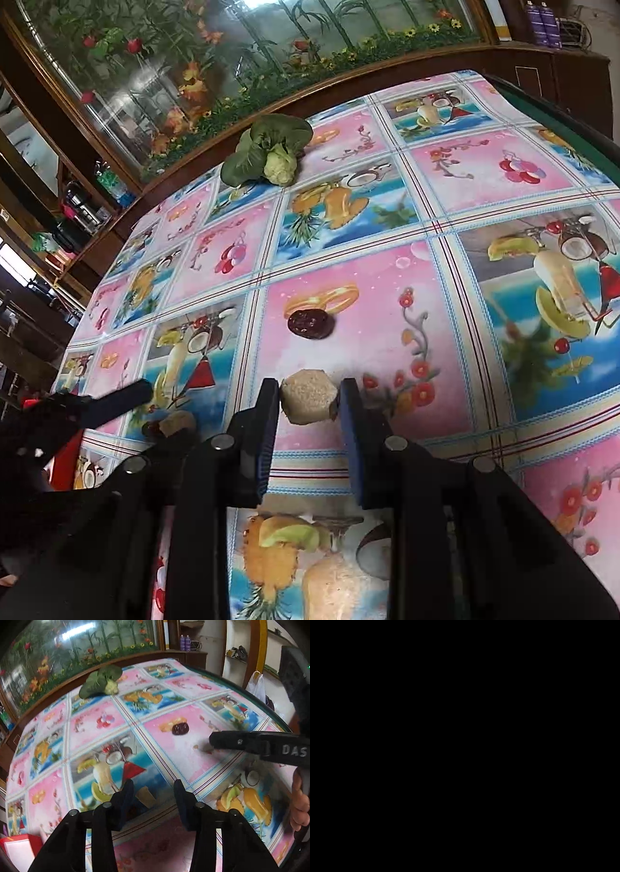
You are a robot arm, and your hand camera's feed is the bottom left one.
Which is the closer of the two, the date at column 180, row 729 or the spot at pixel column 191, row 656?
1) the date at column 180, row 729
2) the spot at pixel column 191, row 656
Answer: 1
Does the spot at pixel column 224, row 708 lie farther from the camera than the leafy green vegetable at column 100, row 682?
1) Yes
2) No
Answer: 2
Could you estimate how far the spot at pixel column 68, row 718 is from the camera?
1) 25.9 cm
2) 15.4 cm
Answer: 1
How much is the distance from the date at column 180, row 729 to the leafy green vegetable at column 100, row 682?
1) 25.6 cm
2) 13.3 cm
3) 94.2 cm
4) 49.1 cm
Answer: 1
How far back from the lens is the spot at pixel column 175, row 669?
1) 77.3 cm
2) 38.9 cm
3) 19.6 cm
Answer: 2
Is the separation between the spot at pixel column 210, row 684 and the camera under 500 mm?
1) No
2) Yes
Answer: 2
